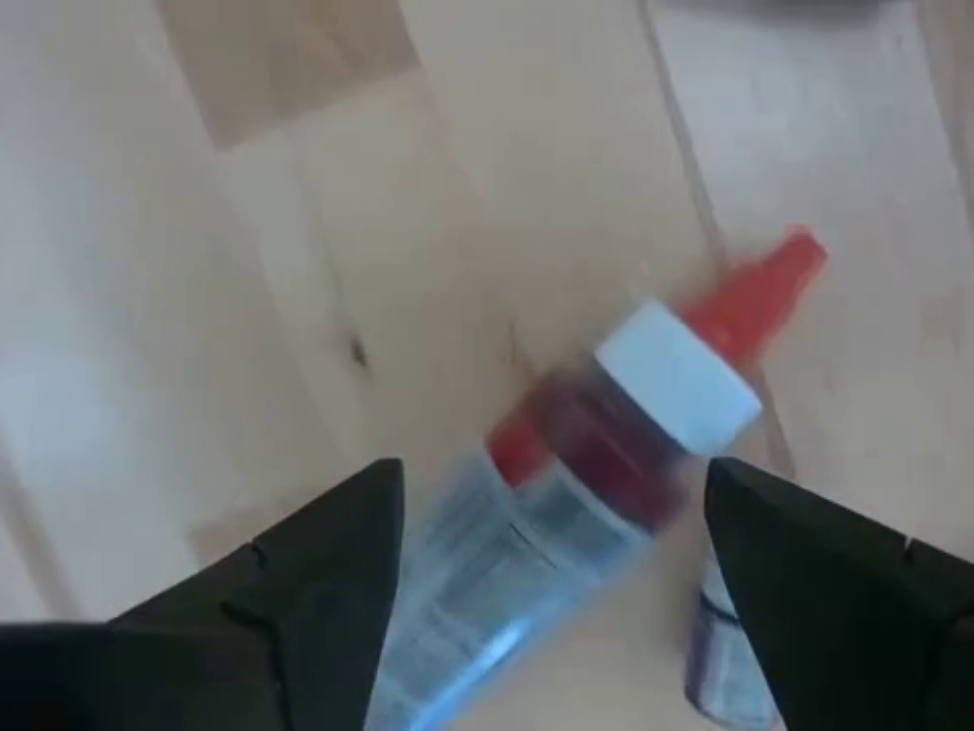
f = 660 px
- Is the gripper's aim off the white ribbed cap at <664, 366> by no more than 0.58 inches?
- No
